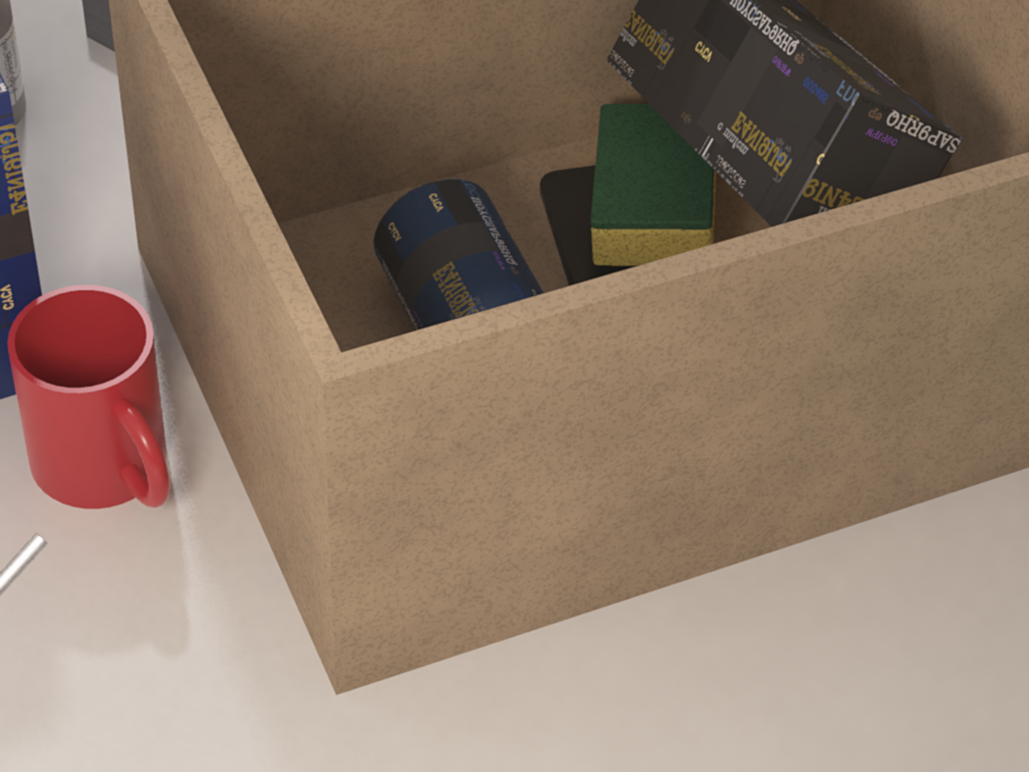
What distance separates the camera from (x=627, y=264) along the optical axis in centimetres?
135.5

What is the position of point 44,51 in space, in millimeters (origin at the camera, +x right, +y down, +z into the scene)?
(-263, -187, 1474)

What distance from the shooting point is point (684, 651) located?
1223 mm

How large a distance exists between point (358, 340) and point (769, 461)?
0.802 ft

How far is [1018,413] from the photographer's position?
1258 mm

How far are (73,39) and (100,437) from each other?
34.0 centimetres

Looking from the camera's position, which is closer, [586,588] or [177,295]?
[586,588]

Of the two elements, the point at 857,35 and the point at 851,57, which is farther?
the point at 857,35

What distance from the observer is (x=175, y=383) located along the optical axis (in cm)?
131.9

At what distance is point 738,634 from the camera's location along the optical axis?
123.0cm

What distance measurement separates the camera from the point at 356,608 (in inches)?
45.57

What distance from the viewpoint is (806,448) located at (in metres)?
1.207

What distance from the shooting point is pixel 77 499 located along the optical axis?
126.2 cm

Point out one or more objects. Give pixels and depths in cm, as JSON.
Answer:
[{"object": "sponge", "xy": [647, 189], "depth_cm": 135.1}]

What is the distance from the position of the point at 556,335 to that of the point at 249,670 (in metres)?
0.247

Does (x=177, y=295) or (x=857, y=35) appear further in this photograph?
(x=857, y=35)

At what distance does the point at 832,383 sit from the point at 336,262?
312 millimetres

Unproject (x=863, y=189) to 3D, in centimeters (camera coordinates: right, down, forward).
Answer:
(16.0, -9.0, 120.8)
